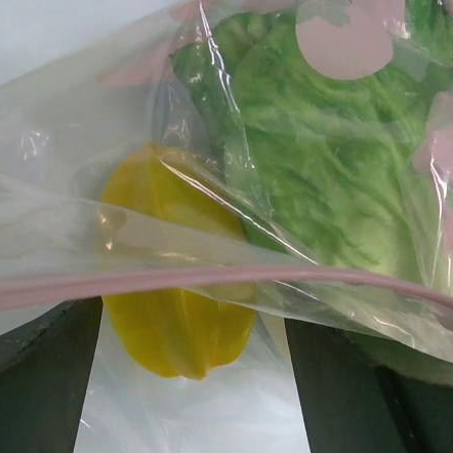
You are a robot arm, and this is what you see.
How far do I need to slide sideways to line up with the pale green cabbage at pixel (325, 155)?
right: 1.9 inches
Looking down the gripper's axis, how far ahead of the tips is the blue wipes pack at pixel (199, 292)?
not in view
